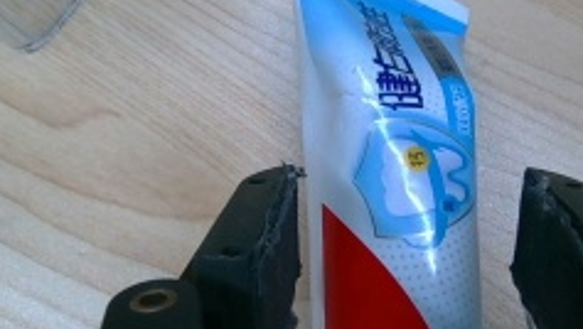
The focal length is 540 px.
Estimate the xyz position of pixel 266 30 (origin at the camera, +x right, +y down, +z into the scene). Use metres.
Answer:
(-0.007, -0.041, 0.167)

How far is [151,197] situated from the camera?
15.6 cm

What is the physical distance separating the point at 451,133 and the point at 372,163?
1.9cm

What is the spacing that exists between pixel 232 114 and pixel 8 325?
0.269ft

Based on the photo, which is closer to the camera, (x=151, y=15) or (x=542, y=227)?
(x=542, y=227)

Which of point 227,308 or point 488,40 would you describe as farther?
point 488,40

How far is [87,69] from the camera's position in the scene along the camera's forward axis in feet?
0.558

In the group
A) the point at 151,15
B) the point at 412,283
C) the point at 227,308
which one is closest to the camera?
the point at 227,308

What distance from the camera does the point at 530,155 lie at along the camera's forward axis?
146mm

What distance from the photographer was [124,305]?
0.071 m

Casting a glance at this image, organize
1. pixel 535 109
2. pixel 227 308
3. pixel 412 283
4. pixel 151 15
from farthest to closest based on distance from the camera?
pixel 151 15 > pixel 535 109 > pixel 412 283 > pixel 227 308

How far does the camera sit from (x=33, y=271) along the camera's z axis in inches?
6.07

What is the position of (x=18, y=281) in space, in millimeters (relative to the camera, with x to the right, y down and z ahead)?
(-73, 32, 154)

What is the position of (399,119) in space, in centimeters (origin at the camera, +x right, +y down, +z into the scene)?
(2.4, -1.0, 11.6)

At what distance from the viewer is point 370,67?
121 mm

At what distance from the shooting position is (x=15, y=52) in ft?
0.573

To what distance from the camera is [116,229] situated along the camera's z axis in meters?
0.155

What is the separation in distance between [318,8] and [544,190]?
2.81 inches

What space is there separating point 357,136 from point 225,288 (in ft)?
0.176

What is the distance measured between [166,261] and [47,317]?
0.034 m

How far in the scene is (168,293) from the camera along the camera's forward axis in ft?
0.239

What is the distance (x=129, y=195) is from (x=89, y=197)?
0.011 metres
